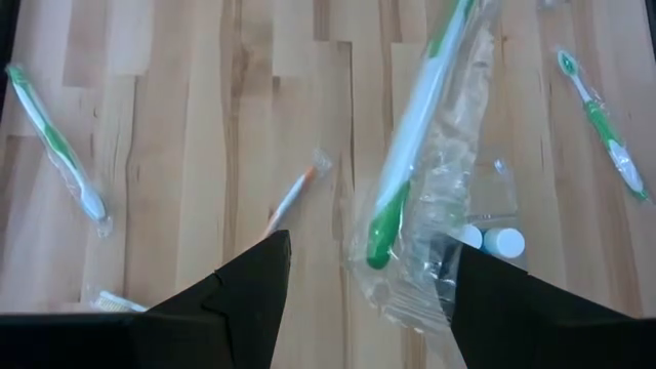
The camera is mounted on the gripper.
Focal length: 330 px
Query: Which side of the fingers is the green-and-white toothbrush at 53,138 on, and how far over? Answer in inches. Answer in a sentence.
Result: Compared with the fingertips, the green-and-white toothbrush at 53,138 sits off to the side by 11.1 in to the left.
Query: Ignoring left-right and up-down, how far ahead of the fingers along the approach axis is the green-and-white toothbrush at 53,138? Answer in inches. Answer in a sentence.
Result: Along the tool axis, the green-and-white toothbrush at 53,138 sits beyond the tool tip by 8.7 in.
